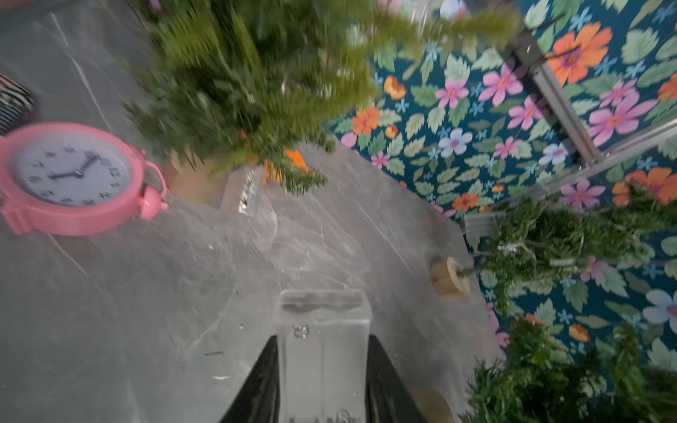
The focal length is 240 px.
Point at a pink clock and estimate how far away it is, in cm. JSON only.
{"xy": [69, 179], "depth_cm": 22.6}
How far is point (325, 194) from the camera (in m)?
0.499
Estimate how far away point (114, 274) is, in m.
0.242
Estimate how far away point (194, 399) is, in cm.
23.6
